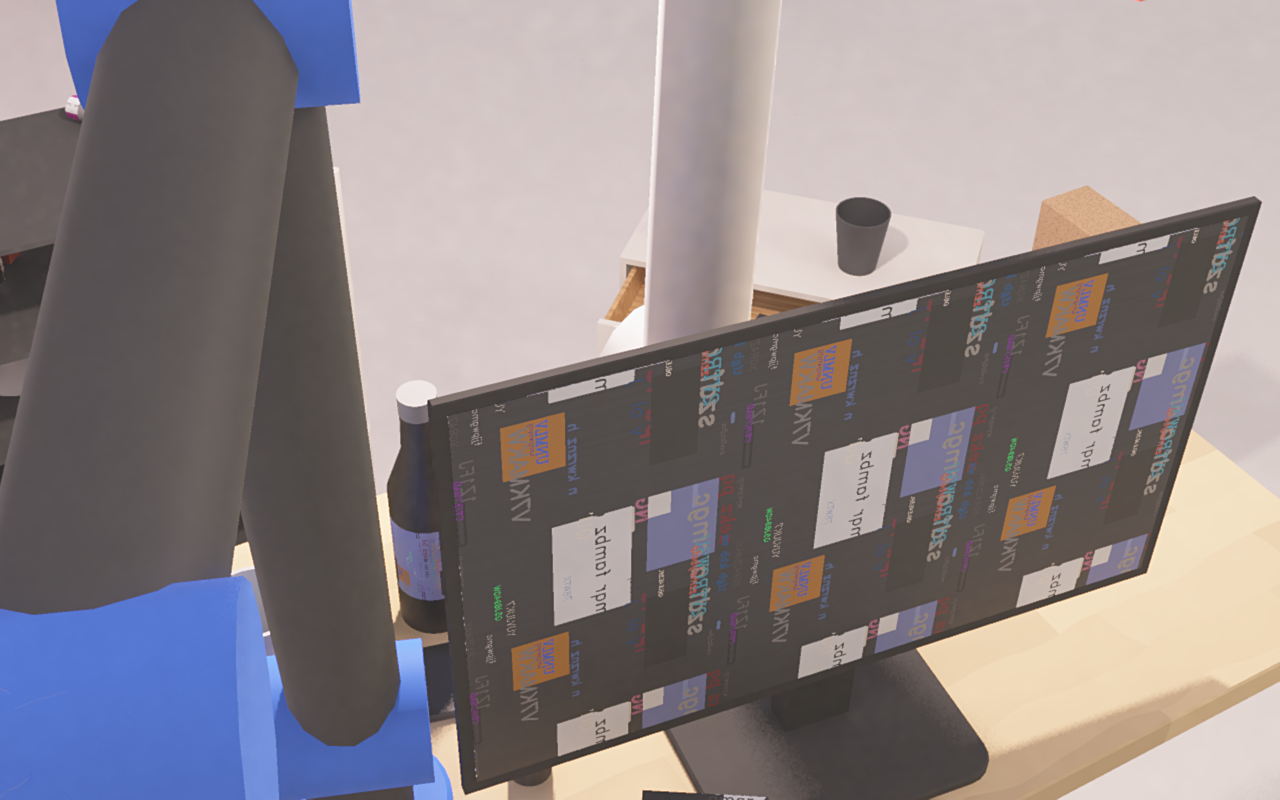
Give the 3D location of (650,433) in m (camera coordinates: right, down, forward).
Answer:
(0.006, 0.020, 0.974)

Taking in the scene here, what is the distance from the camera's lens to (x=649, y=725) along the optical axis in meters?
1.154

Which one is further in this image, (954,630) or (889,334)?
(954,630)

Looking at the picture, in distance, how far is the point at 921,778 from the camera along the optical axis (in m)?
1.215

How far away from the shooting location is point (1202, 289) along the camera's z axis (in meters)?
1.099

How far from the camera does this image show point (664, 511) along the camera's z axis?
3.352 feet

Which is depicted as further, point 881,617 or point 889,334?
point 881,617

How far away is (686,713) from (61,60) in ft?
10.872

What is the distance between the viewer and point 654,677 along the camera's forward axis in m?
1.122

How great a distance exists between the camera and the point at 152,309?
528 millimetres

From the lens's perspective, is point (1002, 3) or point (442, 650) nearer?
point (442, 650)

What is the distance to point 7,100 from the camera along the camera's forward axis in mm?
3807

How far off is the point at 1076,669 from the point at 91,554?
3.254 ft

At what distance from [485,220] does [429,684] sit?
2265 millimetres

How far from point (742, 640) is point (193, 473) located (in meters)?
0.676

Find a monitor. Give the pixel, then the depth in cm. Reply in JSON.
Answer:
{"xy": [818, 512], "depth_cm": 108.3}

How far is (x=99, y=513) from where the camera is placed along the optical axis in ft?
1.601

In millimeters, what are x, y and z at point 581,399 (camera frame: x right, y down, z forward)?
(-34, 0, 935)
